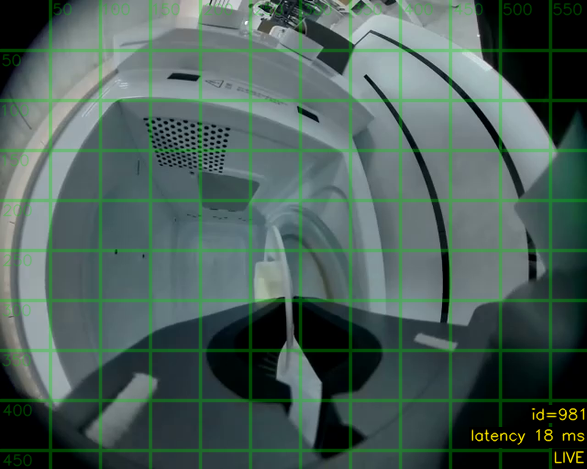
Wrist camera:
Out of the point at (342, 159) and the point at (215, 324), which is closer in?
the point at (215, 324)
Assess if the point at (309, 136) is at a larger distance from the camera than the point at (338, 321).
yes
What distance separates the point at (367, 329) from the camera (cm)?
5.4 cm
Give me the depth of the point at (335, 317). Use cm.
6.9 cm
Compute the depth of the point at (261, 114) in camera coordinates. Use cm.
7.8 cm
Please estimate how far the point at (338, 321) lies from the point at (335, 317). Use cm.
0.5 cm
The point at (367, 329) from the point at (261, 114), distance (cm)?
14.4 cm
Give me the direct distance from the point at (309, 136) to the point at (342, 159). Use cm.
3.5 cm
